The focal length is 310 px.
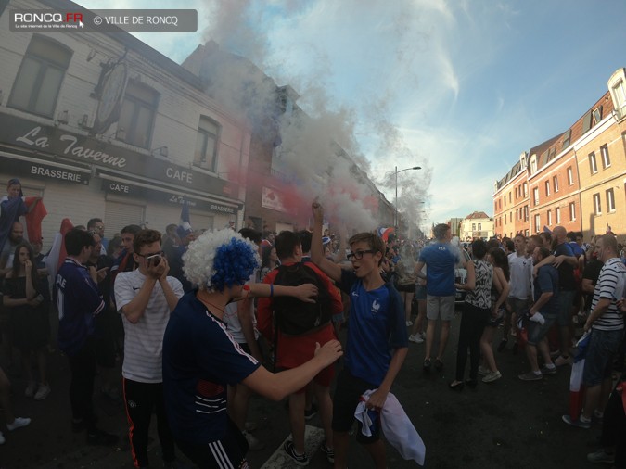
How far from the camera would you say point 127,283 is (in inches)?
101

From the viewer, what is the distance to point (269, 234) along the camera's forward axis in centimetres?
941

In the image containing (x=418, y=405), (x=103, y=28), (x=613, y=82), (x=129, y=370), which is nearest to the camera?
(x=129, y=370)

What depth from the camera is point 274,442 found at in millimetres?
3059

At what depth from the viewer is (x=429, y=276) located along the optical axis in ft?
16.3

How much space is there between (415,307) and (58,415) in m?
7.77

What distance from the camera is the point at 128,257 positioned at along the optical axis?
364cm

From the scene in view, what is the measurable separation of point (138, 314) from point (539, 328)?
5.19 metres

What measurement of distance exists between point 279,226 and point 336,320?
38.9ft

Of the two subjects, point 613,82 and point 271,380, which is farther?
point 613,82

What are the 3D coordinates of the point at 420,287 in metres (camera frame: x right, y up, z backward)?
(2.16, -1.07, -6.16)

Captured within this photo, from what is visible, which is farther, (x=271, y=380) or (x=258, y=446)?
(x=258, y=446)

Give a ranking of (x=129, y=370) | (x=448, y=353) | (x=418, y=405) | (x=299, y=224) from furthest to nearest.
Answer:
(x=299, y=224), (x=448, y=353), (x=418, y=405), (x=129, y=370)

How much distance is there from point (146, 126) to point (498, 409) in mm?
10881

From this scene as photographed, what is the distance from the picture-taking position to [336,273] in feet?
8.88

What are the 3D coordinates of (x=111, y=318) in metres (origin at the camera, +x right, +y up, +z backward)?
(-3.11, -1.30, -4.73)

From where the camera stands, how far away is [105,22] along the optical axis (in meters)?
8.06

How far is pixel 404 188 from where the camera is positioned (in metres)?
15.6

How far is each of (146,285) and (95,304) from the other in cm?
126

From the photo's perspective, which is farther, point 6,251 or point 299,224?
point 299,224

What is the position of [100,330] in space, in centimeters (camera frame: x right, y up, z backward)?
(-251, -114, -363)

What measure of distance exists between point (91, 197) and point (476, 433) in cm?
958

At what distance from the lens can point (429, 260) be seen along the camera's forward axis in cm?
498
